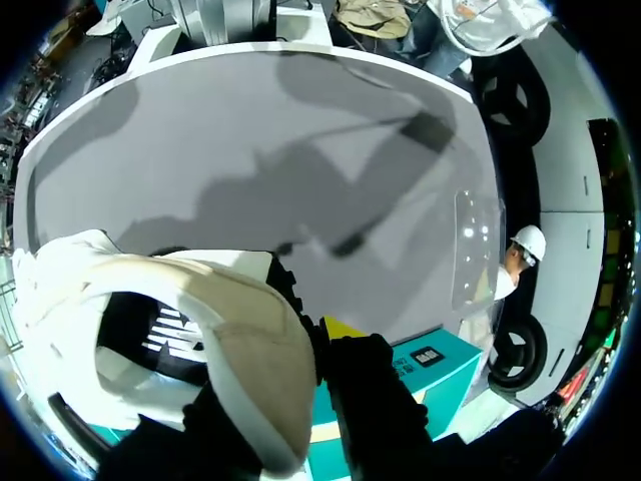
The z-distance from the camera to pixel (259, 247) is 12 in.
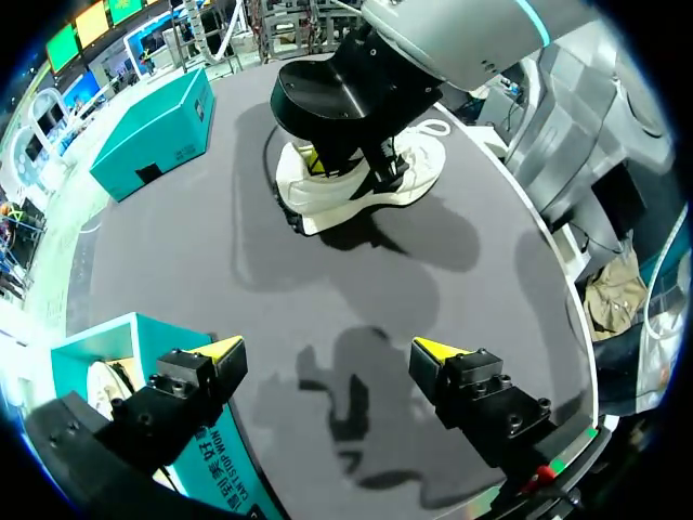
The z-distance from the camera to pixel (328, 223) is 13 in.
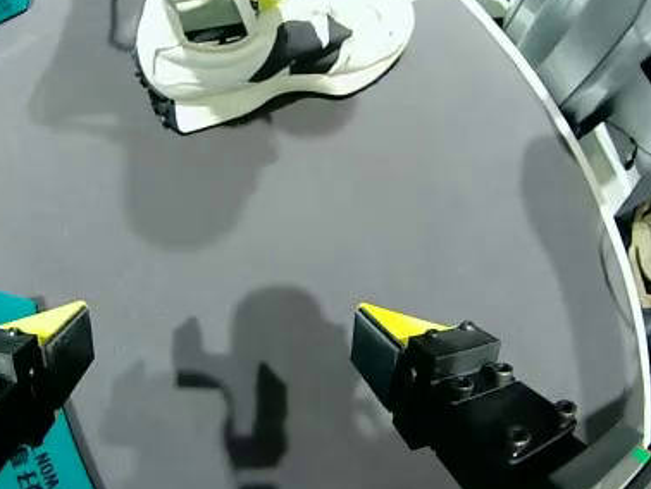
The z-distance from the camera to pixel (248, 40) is 9 in.
